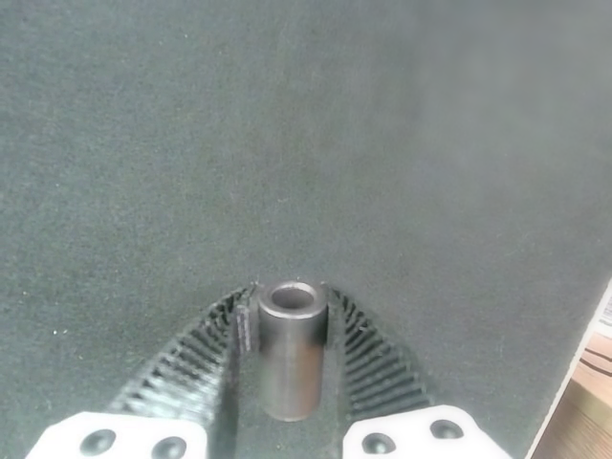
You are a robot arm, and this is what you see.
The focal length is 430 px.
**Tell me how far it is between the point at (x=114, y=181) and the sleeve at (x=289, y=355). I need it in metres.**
About 0.101 m

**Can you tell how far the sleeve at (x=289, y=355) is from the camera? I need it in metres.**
About 0.121 m

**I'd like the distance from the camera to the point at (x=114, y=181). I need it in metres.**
About 0.171 m

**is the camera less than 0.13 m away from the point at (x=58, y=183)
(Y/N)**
N

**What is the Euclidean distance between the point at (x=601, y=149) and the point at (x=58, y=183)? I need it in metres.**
About 0.209 m

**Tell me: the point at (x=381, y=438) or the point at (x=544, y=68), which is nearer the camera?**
The point at (x=381, y=438)

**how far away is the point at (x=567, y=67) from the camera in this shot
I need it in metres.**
About 0.159 m

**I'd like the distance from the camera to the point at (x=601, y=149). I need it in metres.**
About 0.162 m

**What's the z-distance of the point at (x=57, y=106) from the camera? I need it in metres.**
About 0.169 m

